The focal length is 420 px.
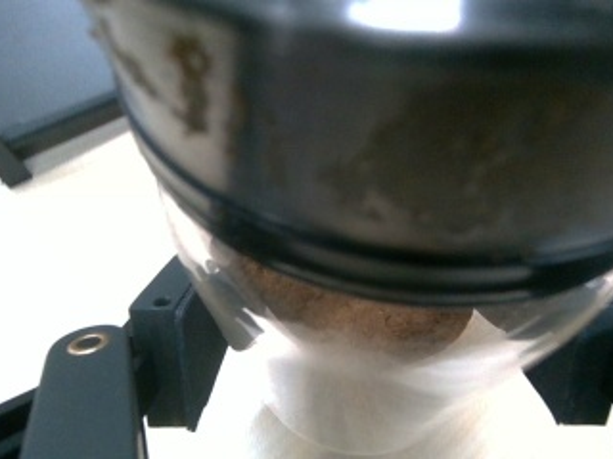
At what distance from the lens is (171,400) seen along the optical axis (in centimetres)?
7.6

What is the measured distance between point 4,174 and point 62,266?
51 mm

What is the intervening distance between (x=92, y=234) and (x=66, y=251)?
13 mm

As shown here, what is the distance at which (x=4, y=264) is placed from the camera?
0.178m

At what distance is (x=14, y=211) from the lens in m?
0.194

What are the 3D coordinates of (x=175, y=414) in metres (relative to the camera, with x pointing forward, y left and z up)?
(0.076, 0.024, -0.034)

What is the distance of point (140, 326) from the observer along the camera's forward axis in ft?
0.239

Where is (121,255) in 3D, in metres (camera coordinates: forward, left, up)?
(0.181, 0.079, -0.011)

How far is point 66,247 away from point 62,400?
14.6 centimetres

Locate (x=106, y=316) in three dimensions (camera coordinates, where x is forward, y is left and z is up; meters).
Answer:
(0.163, 0.077, -0.034)

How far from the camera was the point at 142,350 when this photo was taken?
0.240 feet

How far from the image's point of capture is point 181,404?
7.6 cm

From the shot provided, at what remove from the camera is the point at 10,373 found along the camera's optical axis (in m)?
0.152

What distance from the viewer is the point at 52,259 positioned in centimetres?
18.0

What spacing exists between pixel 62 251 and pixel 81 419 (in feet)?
0.493

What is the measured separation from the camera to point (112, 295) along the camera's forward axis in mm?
169
